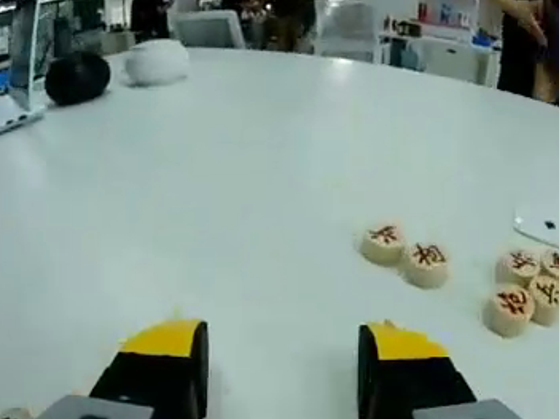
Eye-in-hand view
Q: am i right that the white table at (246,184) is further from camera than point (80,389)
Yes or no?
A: yes
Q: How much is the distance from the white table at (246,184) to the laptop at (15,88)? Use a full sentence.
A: Taking depth into account, the white table at (246,184) and the laptop at (15,88) are 63.4 centimeters apart.
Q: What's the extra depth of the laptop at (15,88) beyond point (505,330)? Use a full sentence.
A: Along the optical axis, the laptop at (15,88) is offset behind point (505,330) by 38.6 centimeters.
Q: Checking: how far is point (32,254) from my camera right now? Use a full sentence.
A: Point (32,254) sits 18.1 centimeters from the camera.
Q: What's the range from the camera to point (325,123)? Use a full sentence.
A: Point (325,123) appears at a camera distance of 38.8 centimeters.
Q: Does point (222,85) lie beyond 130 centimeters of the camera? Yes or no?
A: no
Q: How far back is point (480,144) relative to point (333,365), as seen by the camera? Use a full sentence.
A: The depth of point (480,144) minus the depth of point (333,365) comes out to 20.3 centimeters.
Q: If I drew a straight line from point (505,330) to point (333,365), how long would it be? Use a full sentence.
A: The direct distance between point (505,330) and point (333,365) works out to 8.7 centimeters.
